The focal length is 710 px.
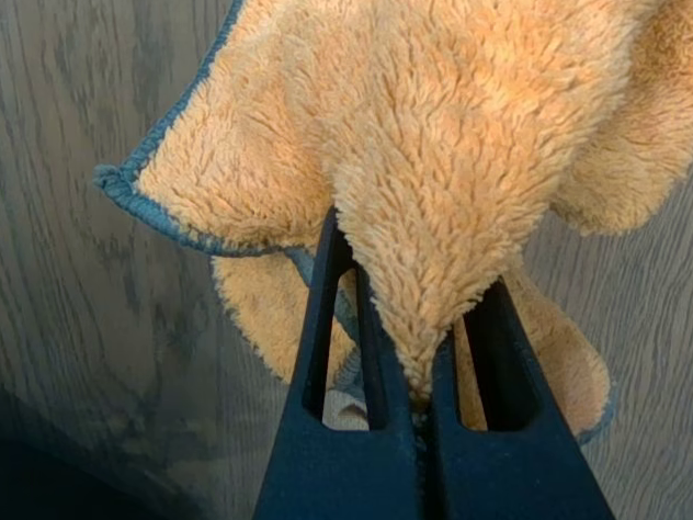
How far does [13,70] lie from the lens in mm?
424

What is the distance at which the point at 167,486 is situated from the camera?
55.0 cm

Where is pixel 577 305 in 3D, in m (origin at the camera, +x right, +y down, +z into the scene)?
(0.155, 0.030, 0.479)

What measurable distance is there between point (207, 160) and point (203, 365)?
1.300ft

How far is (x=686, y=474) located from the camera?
1.760 ft

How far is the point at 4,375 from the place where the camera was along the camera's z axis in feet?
1.695

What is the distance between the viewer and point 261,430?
0.528 m

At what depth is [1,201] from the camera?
46.0cm

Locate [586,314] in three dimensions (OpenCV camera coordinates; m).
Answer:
(0.162, 0.036, 0.481)

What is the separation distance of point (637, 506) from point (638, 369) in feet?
0.419

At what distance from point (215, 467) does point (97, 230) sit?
0.670 ft

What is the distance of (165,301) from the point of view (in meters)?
0.487

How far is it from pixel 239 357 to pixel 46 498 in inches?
6.33

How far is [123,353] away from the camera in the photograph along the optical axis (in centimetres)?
50.5

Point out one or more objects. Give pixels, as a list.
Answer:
- orange fuzzy cloth (468,56)
